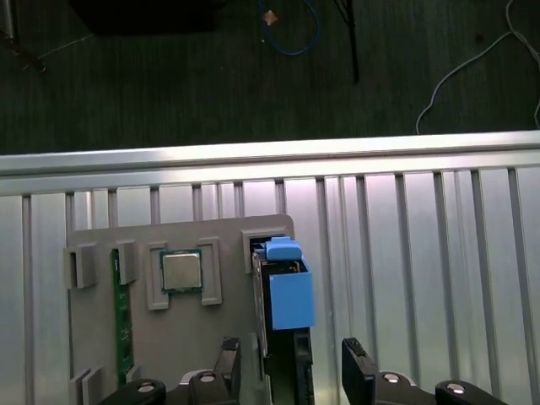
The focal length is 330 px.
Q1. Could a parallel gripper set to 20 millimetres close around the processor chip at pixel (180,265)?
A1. No.

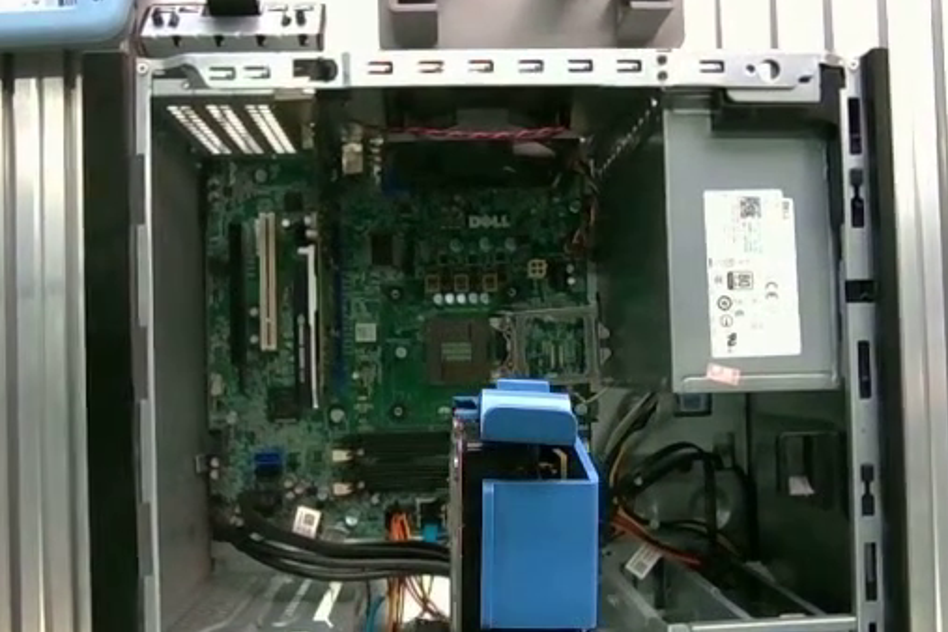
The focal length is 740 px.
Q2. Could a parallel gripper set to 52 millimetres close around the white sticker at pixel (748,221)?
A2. Yes.

